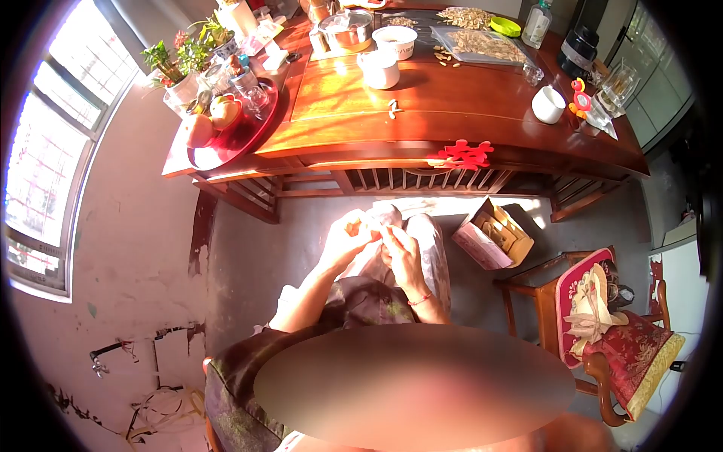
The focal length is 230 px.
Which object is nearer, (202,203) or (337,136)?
(337,136)

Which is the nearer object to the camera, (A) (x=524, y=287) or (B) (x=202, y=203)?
(A) (x=524, y=287)

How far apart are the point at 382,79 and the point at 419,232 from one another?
0.412 m

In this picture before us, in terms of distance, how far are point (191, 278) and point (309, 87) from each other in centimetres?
118.9

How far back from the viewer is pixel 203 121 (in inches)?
16.66

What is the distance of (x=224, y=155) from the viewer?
49.7 cm

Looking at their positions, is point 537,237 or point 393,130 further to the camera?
point 537,237

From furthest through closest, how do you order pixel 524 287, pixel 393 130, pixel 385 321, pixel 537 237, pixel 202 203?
pixel 202 203 → pixel 537 237 → pixel 524 287 → pixel 393 130 → pixel 385 321

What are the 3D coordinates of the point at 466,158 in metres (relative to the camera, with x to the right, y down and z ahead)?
(0.251, -0.157, 0.504)

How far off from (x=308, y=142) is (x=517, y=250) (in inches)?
34.12

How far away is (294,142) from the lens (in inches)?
18.76

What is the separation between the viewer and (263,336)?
0.280m

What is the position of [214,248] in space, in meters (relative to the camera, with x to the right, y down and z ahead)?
(-0.915, 0.159, 1.217)

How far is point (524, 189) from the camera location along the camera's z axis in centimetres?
110.2

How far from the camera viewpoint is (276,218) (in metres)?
1.210

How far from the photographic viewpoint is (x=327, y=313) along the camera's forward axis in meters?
0.433

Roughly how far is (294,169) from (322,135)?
0.164 meters

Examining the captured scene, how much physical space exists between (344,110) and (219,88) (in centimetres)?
44.1

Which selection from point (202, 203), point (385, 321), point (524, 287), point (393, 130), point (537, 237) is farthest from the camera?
point (202, 203)

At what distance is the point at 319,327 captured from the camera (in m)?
0.375

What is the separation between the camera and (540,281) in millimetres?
939

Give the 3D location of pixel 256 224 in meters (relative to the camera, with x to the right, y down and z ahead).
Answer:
(-0.606, 0.005, 1.226)

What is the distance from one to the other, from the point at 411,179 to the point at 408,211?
18.3 cm
